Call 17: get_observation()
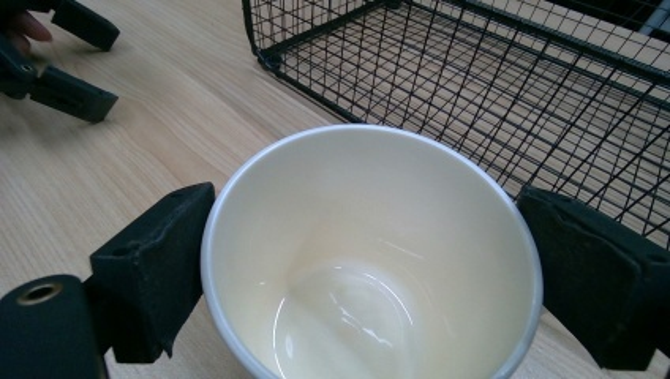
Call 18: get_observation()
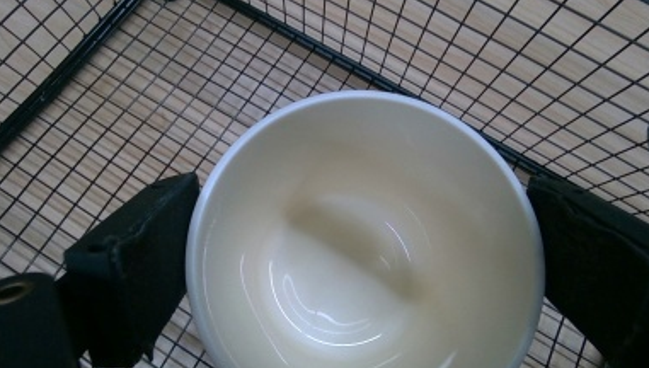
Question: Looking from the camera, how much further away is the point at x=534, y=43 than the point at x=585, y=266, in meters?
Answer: 0.153 meters

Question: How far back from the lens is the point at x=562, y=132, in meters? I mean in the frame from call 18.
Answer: 0.210 meters

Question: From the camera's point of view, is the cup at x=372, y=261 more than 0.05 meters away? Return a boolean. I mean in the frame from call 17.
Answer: true

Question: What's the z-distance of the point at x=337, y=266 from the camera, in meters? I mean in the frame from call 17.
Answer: 0.130 meters

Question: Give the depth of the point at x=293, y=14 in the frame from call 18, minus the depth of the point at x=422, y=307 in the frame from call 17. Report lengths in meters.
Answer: 0.104 meters

